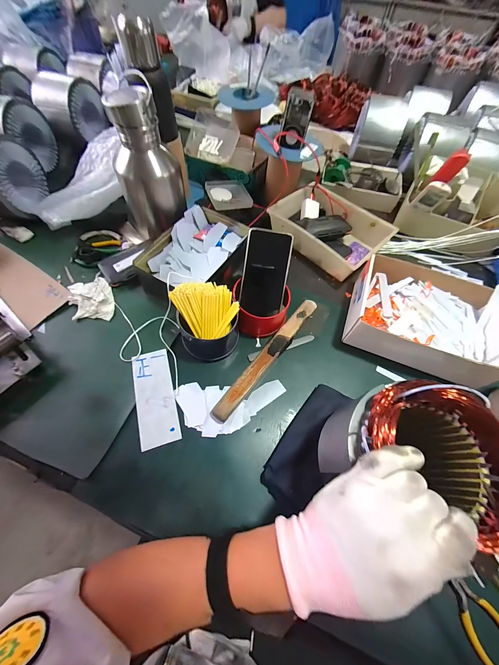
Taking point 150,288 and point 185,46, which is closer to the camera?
point 150,288

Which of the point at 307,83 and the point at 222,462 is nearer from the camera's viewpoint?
the point at 222,462

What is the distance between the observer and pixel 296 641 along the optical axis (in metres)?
0.476

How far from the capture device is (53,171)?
70.4 centimetres

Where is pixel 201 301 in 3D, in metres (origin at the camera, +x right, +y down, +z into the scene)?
(-0.077, -0.050, 0.408)

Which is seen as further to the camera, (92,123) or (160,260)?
(92,123)

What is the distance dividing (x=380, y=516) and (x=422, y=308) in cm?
39.1

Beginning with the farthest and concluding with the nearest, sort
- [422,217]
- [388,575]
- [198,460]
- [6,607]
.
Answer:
1. [422,217]
2. [198,460]
3. [6,607]
4. [388,575]

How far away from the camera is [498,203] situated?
1.863 feet

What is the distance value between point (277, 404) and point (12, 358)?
0.425 meters

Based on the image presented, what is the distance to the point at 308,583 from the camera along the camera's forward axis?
0.201 metres

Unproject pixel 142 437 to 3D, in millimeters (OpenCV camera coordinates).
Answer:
(-159, 156, 373)

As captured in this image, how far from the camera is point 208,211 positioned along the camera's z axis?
557mm

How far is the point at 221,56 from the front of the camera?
0.912m

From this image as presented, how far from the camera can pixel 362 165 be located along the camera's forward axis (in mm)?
686

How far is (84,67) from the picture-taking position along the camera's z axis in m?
0.742

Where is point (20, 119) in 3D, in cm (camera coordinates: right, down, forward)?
(-54.9, -51.2, 60.3)

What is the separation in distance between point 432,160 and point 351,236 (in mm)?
260

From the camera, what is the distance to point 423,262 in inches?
23.67

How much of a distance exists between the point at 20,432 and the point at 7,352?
0.420 ft

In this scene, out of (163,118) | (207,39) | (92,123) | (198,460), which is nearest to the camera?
(198,460)

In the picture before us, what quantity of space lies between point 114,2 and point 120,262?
2232 millimetres

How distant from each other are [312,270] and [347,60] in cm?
98.9
